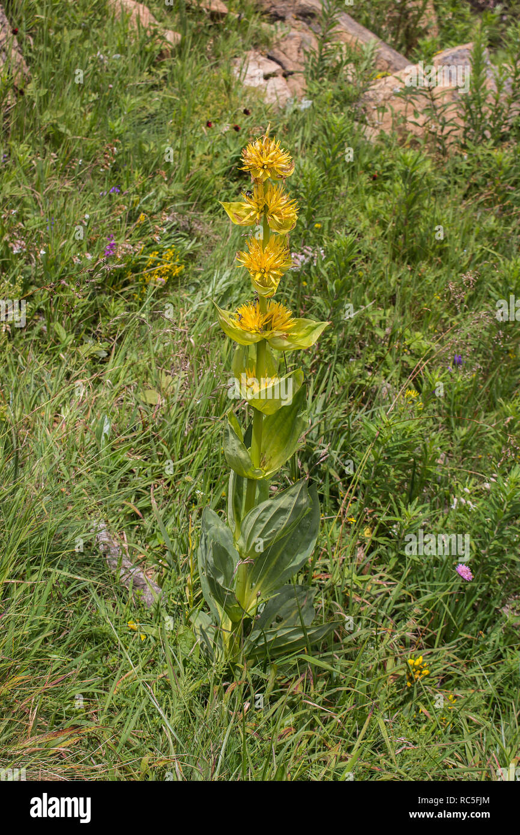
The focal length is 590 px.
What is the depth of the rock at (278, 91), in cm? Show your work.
Edge pixels: (279, 75), (279, 107)
Physical size ≈ 29.2 cm
Size in pixels = 107 - 75 = 32 px
Depth = focal length × physical size / size in pixels = 590 × 29.2 / 32 = 538.4 cm
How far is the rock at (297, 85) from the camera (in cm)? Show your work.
Edge pixels: (299, 72), (299, 99)
Physical size ≈ 25.5 cm
Size in pixels = 99 - 72 = 27 px
Depth = focal length × physical size / size in pixels = 590 × 25.5 / 27 = 557.2 cm
